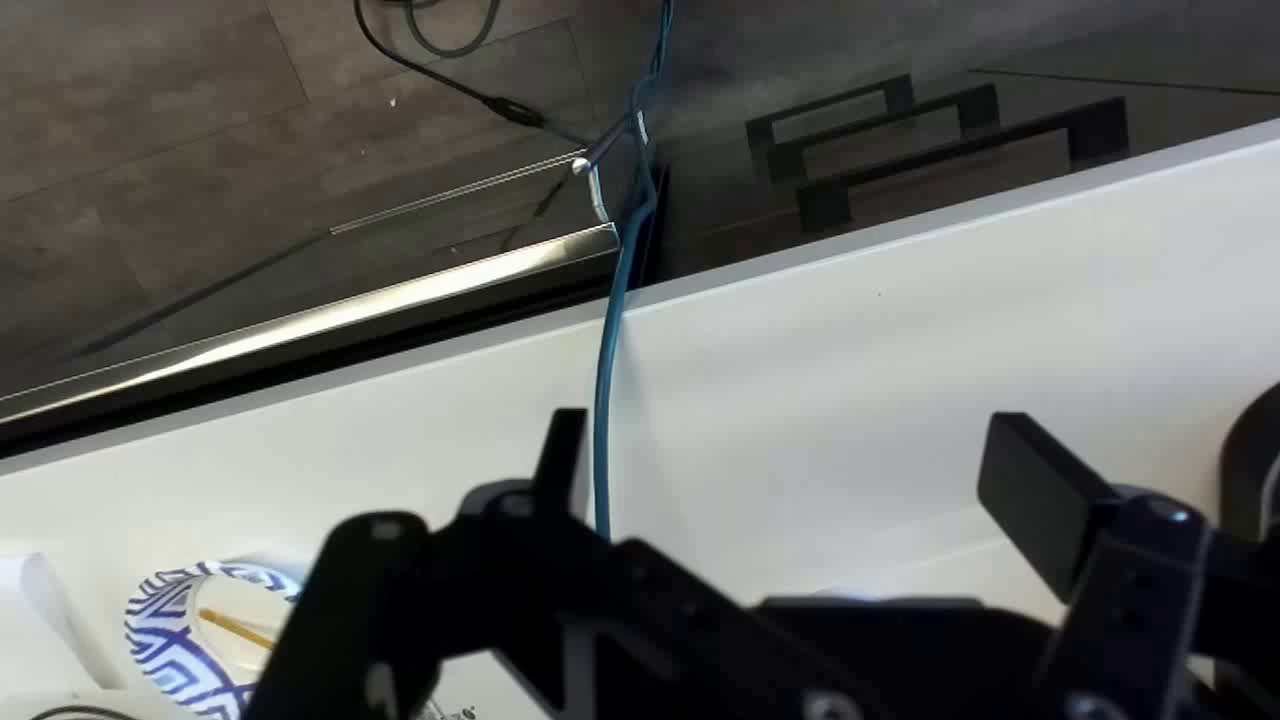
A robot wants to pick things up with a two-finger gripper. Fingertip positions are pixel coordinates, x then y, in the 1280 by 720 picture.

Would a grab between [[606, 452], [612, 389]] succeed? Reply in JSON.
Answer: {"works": false, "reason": "too_narrow"}

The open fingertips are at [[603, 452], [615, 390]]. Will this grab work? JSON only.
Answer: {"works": false, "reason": "too_narrow"}

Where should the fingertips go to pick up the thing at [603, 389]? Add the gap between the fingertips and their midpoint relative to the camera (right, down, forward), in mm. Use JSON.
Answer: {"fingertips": [[588, 401], [630, 404]], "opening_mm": 25, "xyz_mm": [-22, 24, 440]}

